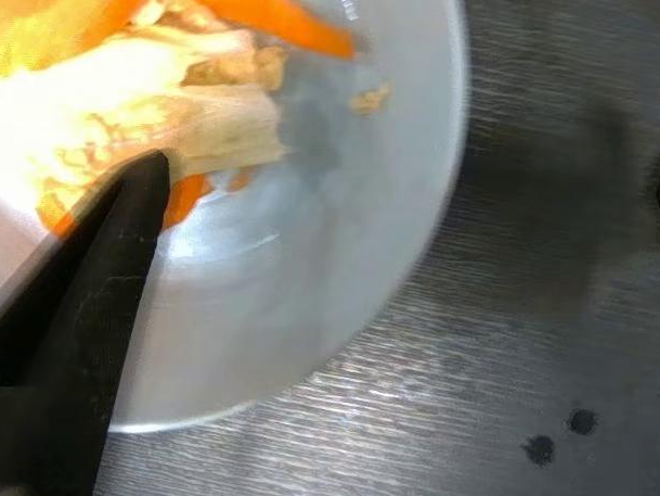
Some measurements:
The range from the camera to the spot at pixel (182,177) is 14 centimetres.
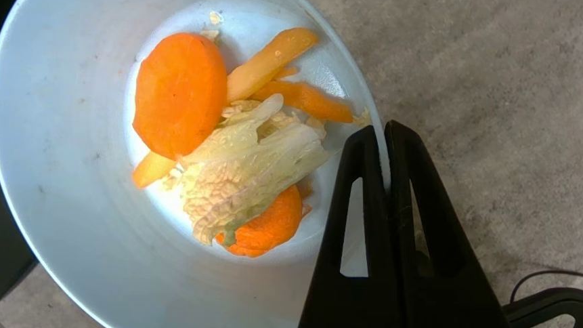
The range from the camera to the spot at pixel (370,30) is 72 centimetres.
